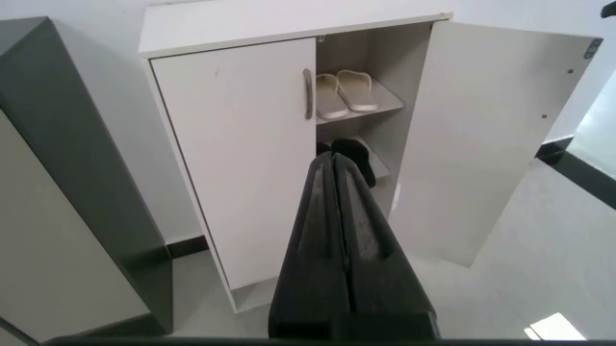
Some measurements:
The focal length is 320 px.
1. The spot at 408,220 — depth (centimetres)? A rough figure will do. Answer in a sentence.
Seen from the camera, the spot at 408,220 lies at a depth of 85 centimetres.
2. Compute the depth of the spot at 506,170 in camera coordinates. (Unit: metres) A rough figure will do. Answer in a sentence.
From where the picture was taken, the spot at 506,170 is about 0.64 metres away.
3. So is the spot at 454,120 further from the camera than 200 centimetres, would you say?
No
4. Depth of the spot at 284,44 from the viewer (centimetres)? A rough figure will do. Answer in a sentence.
Relative to the camera, the spot at 284,44 sits at a depth of 47 centimetres.
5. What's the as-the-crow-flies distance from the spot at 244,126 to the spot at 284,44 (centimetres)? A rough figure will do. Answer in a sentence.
The Euclidean distance from the spot at 244,126 to the spot at 284,44 measures 15 centimetres.
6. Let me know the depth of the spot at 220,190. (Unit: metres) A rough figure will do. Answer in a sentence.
The distance between the lens and the spot at 220,190 is 0.61 metres.
